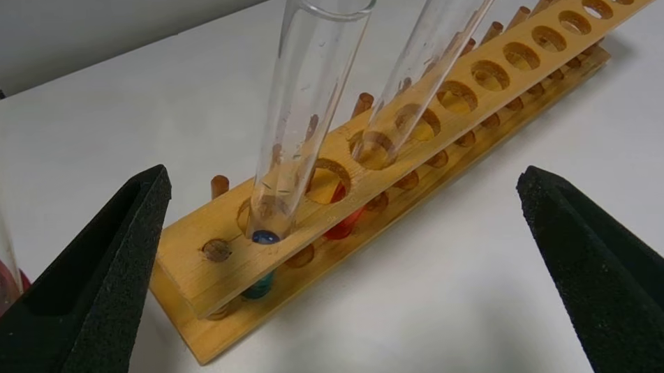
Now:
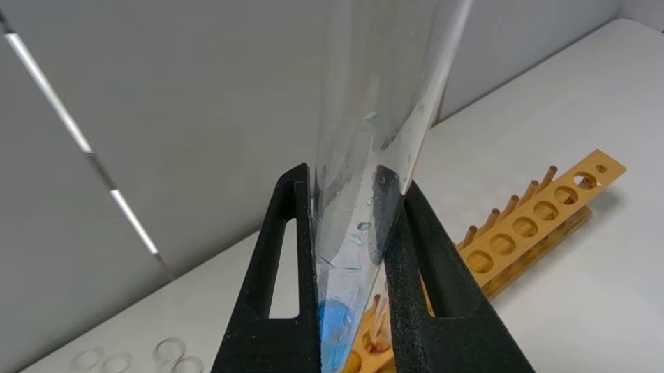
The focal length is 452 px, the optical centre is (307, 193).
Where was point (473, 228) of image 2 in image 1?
[496, 25]
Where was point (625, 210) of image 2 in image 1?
[642, 62]
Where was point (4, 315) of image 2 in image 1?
out of view
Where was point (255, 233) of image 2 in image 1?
[149, 44]
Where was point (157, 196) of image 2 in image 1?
out of view
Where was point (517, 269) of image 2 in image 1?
[530, 111]
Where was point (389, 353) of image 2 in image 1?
[398, 167]
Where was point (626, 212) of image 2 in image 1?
[643, 65]
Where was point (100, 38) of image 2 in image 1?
out of view
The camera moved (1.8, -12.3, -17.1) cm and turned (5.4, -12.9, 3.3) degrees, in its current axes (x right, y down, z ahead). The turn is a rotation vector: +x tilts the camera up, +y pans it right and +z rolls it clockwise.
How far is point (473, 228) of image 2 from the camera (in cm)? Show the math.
In image 1: (496, 25)
Lens distortion: small
Without the rotation = (496, 25) rotated by (-5.4, 12.9, -3.3) degrees = (611, 40)
Parallax in y = 40 − 228 = -188 px
Pixels from centre = 40 − 193 = -153 px
Depth = (focal length × move down − pixels from centre × move ahead) ÷ parallax = (452 × (-12.3) − (-153) × (-17.1)) ÷ (-188) = (-5559.6 − 2616.3) ÷ (-188) = -8175.9 ÷ (-188) = 43.5 cm
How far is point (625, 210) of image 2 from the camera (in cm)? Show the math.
In image 1: (642, 62)
Lens distortion: small
Without the rotation = (642, 62) rotated by (-5.4, 12.9, -3.3) degrees = (812, 57)
Parallax in x = 812 − 625 = 187 px
Pixels from centre = 812 − 307 = 505 px
Depth = (focal length × move right − pixels from centre × move ahead) ÷ parallax = (452 × 1.8 − 505 × (-17.1)) ÷ 187 = (813.6 − (-8635.5)) ÷ 187 = 9449.1 ÷ 187 = 50.5 cm
